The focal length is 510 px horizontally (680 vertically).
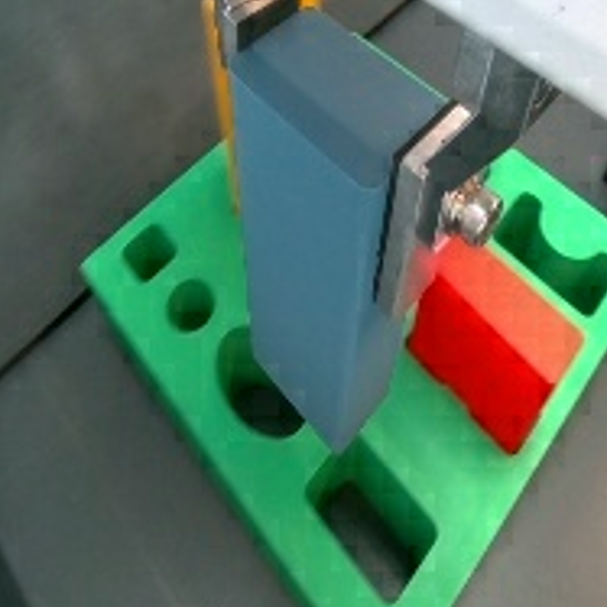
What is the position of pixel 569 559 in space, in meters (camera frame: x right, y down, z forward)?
(0.136, 0.099, 0.258)

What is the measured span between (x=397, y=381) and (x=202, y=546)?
12.2 centimetres

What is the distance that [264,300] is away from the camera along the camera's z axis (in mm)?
179

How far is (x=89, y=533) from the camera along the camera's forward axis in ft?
0.887

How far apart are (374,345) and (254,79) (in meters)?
0.071

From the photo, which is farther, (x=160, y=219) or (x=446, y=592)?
(x=160, y=219)

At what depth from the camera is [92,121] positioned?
1.096 ft

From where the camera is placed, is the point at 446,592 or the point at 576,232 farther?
the point at 576,232

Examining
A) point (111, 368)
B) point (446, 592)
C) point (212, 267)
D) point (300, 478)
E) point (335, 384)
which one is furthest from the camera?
point (111, 368)

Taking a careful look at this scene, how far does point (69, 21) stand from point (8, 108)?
5.8cm

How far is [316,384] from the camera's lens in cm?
17.8

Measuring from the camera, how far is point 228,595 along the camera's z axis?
25.5cm

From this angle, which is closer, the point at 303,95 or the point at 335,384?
the point at 303,95

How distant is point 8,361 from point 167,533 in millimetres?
137

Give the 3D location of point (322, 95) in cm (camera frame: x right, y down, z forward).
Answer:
(0.5, -4.0, 13.0)

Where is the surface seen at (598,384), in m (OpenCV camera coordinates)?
(0.175, 0.036, 0.301)

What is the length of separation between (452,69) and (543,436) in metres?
0.275

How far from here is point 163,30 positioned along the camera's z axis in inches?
13.98

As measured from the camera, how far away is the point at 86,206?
0.335 meters

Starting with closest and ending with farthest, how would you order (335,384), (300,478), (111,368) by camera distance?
(335,384), (300,478), (111,368)

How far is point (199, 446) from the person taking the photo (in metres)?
0.250

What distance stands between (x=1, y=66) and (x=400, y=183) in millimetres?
293

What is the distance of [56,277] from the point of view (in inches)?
12.87
